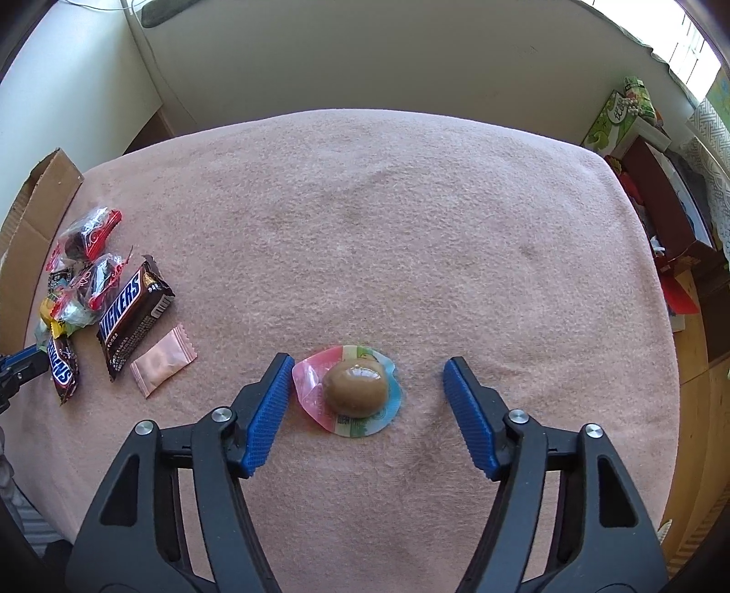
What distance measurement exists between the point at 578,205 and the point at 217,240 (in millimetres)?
247

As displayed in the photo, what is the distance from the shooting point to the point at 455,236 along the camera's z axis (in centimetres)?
14.6

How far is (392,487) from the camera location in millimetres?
97

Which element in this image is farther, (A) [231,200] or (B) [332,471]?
(A) [231,200]

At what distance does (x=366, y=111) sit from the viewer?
192mm

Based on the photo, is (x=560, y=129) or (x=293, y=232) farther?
(x=560, y=129)

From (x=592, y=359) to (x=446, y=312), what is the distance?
0.093m

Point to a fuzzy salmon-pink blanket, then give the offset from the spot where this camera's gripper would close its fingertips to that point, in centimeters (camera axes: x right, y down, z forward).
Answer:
(388, 219), offset (1.1, -7.4, 2.1)

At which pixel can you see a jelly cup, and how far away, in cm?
[351,390], 10.4 cm

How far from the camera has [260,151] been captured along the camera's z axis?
0.177 metres

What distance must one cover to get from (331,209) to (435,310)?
8.0cm

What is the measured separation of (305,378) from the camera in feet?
0.379

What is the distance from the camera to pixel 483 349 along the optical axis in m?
0.121

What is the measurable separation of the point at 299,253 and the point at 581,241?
17.8 cm

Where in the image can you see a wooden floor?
(703, 411)

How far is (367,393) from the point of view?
0.104 meters

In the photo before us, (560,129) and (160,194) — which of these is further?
(560,129)

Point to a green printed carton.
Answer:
(621, 119)

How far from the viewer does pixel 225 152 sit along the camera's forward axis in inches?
7.13

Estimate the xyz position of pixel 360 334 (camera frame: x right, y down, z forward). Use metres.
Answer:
(-0.003, 0.021, 0.126)

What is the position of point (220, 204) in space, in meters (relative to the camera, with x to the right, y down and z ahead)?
(-0.095, -0.055, 0.160)
